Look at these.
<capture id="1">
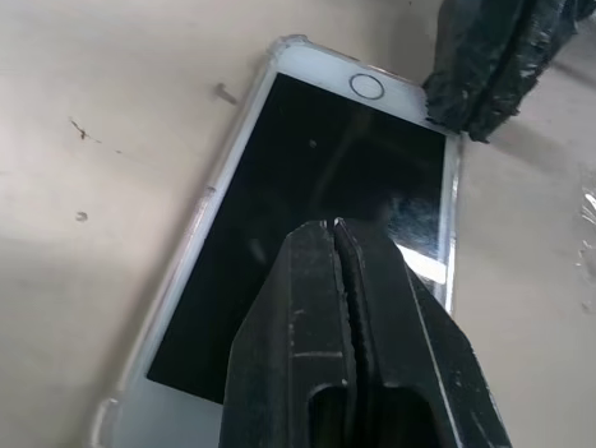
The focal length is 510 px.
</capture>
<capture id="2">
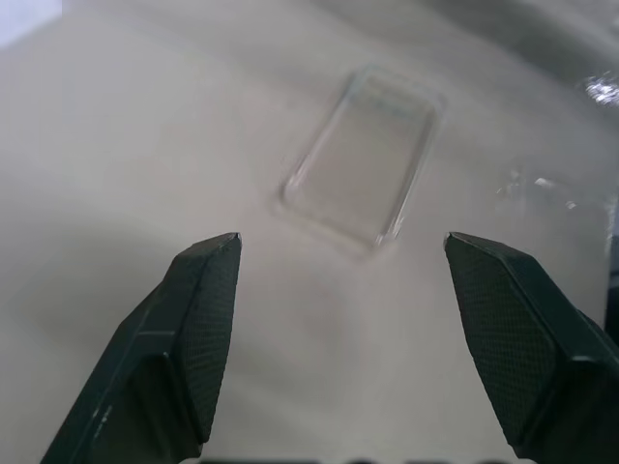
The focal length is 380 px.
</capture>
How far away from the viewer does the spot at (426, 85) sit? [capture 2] Approximately 24.9 cm.
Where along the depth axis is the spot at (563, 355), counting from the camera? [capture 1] Approximately 11.3 cm.
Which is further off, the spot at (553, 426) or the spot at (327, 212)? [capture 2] The spot at (327, 212).
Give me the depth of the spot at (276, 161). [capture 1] Approximately 12.0 cm.
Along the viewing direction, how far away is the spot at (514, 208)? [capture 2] Approximately 21.2 cm.
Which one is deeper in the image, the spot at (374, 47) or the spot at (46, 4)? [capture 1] The spot at (374, 47).
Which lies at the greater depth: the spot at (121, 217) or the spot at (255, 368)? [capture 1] The spot at (121, 217).
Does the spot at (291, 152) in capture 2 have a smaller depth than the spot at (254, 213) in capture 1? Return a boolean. False
